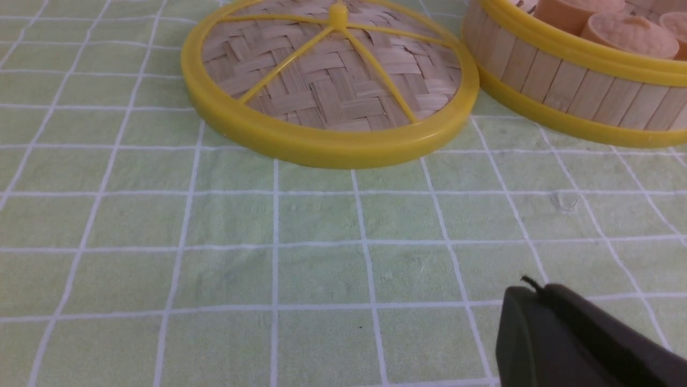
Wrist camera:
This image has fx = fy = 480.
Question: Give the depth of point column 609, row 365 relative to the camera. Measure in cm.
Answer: 9

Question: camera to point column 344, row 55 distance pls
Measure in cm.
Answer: 33

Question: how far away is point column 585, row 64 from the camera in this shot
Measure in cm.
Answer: 32

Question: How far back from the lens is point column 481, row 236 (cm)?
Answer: 28

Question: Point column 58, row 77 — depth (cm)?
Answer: 34

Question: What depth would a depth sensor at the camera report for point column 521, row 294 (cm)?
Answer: 11

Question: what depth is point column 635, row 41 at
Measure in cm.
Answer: 32

